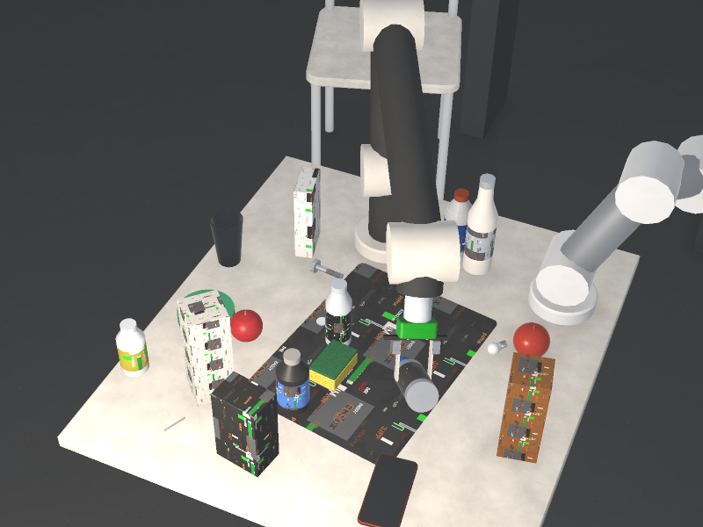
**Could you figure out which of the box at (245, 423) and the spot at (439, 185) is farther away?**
spot at (439, 185)

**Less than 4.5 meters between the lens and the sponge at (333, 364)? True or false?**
True

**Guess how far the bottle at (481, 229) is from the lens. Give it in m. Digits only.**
2.20

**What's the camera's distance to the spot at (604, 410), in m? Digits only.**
2.82

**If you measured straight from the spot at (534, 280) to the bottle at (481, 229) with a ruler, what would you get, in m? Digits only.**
0.15

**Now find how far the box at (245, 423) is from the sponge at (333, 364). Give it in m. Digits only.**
0.28

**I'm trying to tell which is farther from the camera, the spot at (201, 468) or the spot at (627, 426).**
spot at (627, 426)

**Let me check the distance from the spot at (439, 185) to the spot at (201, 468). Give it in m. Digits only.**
1.63

